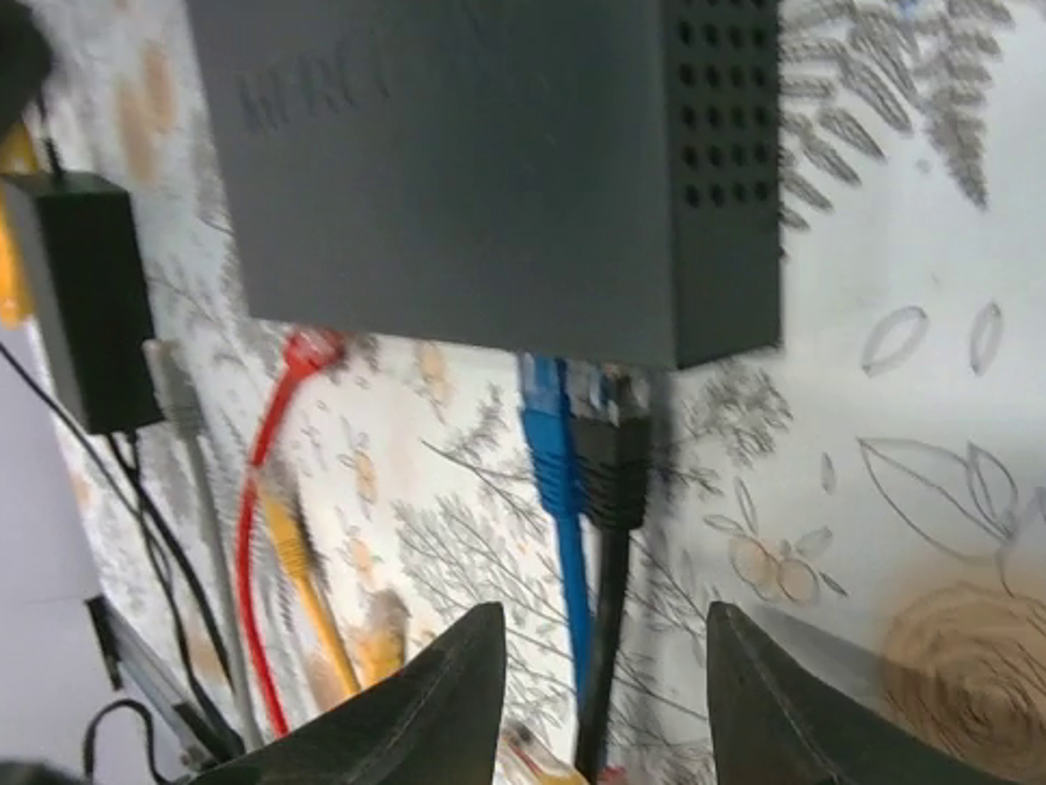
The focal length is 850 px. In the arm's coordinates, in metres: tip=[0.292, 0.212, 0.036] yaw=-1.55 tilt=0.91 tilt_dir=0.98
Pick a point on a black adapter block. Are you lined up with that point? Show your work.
Black adapter block: at (72, 223)
Where the gripper would land if it went straight down: (701, 576)
Error right in the image: about -0.320 m
Error up in the image: about 0.051 m
Image right, in the arm's axes = (cos(yaw), sin(yaw)) = (cos(-1.55), sin(-1.55)) = (0.021, -1.000)
Image up, in the arm's axes = (-sin(yaw), cos(yaw)) = (1.000, 0.021)
Move = error right * image right + error up * image up = -0.320 * (0.021, -1.000) + 0.051 * (1.000, 0.021) = (0.044, 0.321) m
Target = tip + move = (0.292, 0.212) + (0.044, 0.321) = (0.336, 0.533) m
Length of the move = sqrt(0.044^2 + 0.321^2) = 0.324 m
Lined up (within 0.02 m)? 0.324 >= 0.02, so no
